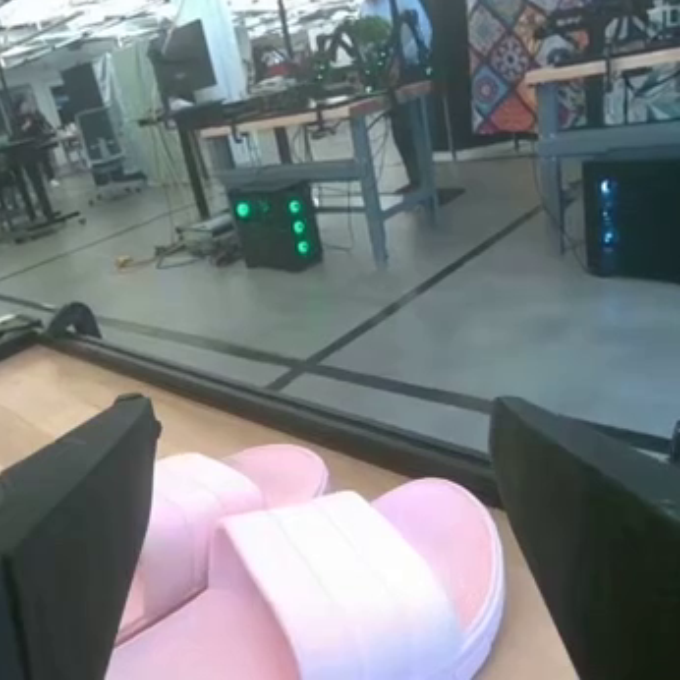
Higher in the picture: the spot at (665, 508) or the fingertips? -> The fingertips.
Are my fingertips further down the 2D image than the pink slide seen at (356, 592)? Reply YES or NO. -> NO.
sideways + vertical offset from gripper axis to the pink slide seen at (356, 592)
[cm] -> 2.3 cm to the right and 12.7 cm down.
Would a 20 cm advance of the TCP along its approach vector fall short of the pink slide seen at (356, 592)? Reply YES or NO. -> NO.
